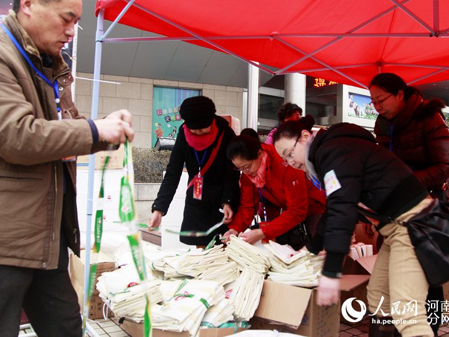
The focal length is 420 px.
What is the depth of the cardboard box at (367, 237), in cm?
384.6
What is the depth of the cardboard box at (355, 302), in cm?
309.4
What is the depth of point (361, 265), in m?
3.205
